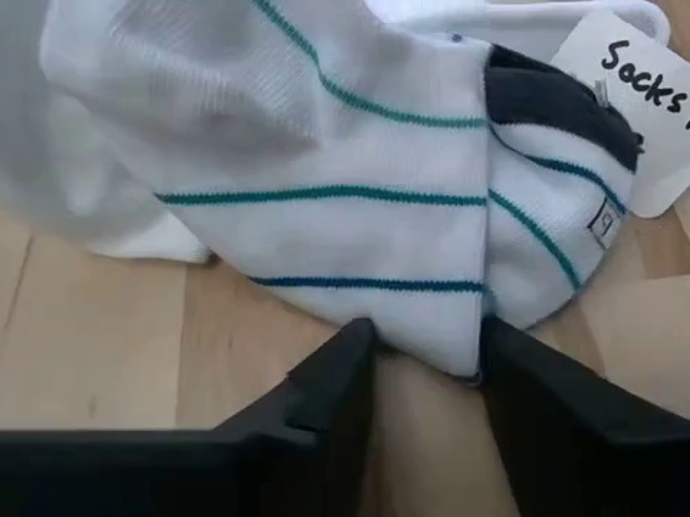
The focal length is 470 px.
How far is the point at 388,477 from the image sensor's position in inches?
3.67

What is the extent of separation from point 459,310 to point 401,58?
0.050 metres

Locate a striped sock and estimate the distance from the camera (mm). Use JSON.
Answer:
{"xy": [345, 201], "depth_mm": 93}

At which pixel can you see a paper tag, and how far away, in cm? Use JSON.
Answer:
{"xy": [649, 106], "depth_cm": 11.2}

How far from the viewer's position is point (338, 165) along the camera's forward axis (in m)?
0.091

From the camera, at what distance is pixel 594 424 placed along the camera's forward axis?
58 mm

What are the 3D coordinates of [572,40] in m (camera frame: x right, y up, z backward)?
(0.057, 0.055, -0.113)

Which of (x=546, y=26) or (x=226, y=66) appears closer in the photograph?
(x=226, y=66)

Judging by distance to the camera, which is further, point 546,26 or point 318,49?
point 546,26

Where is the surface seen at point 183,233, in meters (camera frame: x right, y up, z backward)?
(-0.039, 0.006, -0.116)

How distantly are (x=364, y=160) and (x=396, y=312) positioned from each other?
32 mm

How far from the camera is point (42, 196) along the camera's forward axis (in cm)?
10.3

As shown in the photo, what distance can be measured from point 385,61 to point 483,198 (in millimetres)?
32

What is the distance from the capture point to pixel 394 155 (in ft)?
0.297

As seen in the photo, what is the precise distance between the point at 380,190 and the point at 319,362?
0.115 feet

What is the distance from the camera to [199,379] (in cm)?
10.6

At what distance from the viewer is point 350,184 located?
92mm

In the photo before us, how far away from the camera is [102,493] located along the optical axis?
3.6cm
